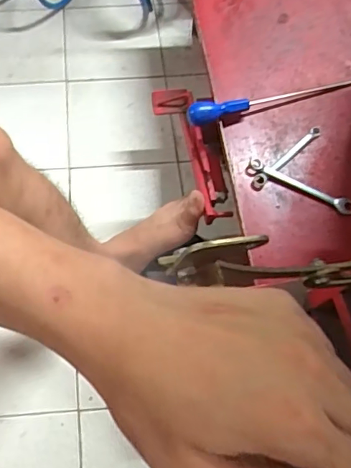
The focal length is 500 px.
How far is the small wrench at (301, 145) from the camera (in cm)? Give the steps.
Edge pixels: (255, 186), (319, 128)
True size across the view ≈ 12.2 cm
Size in pixels = √((319 − 255)² + (186 − 128)²) = 86 px
Distance = focal length × true size / size in pixels = 500 × 12.2 / 86 = 70.9 cm
